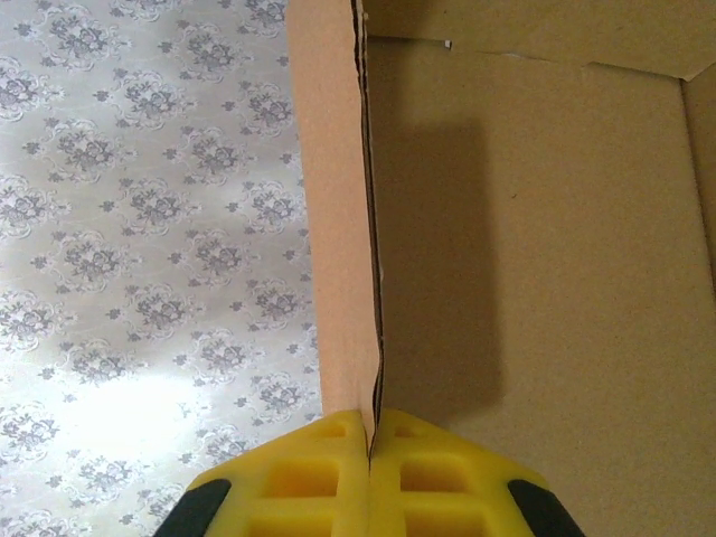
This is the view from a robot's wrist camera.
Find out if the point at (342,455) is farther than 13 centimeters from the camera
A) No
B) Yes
A) No
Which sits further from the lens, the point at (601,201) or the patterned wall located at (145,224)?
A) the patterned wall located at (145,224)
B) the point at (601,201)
A) the patterned wall located at (145,224)
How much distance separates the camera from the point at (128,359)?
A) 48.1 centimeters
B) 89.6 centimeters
A) 48.1 centimeters
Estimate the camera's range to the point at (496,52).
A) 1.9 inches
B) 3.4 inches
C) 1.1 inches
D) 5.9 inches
D) 5.9 inches
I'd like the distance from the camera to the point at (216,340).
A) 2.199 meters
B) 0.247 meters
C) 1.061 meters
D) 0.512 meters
D) 0.512 meters
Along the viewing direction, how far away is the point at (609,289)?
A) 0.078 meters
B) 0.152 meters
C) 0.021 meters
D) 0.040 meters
B) 0.152 meters
